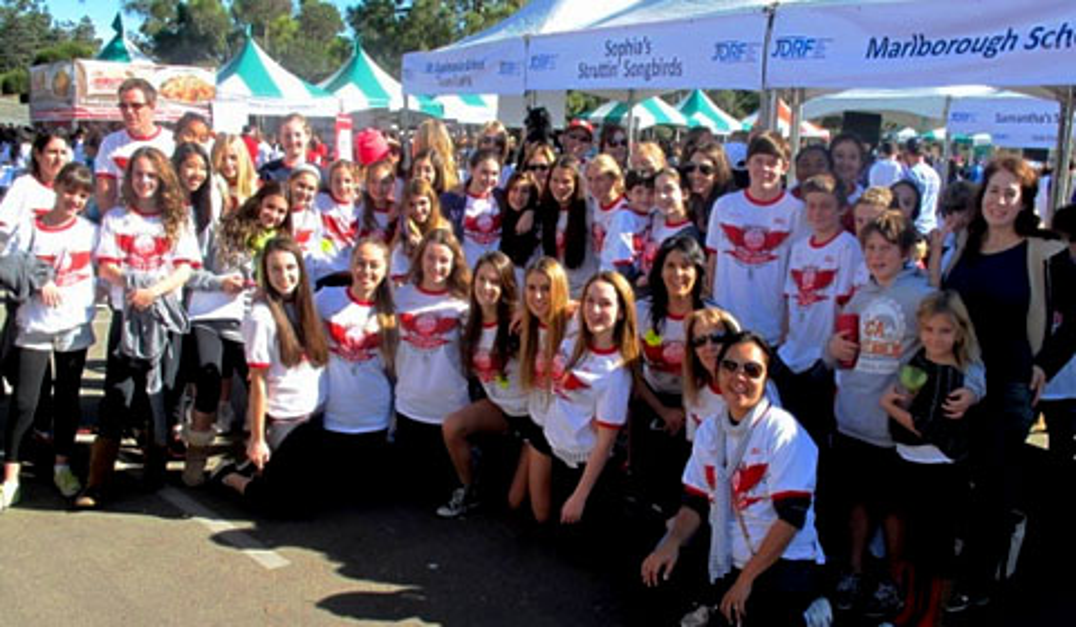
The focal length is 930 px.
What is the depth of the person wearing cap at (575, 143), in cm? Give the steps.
Endpoints: (581, 118), (581, 163)
True size: about 36.5 cm
Apparent size = 163 - 118 = 45 px
Depth = focal length * true size / apparent size = 930 * 36.5 / 45 = 754.3 cm
